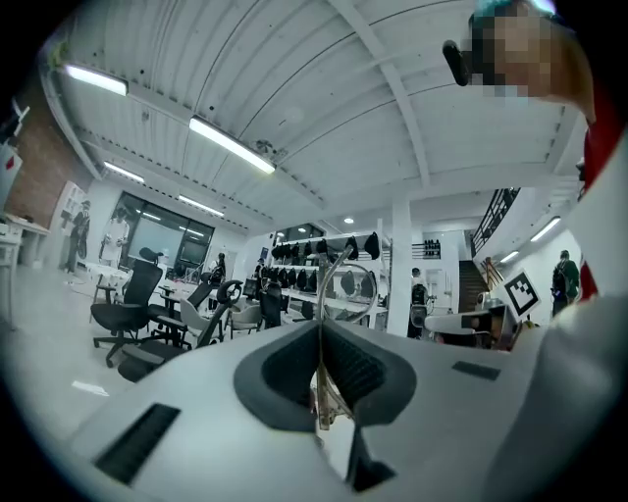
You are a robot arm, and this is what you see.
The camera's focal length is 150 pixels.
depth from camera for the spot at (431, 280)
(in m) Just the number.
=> 5.781
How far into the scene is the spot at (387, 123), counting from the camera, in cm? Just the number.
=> 123.1
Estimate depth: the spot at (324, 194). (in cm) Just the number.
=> 275.9
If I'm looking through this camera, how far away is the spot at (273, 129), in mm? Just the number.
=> 1515
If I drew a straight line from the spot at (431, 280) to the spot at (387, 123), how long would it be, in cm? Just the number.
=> 699.2
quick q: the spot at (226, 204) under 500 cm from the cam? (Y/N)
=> Y
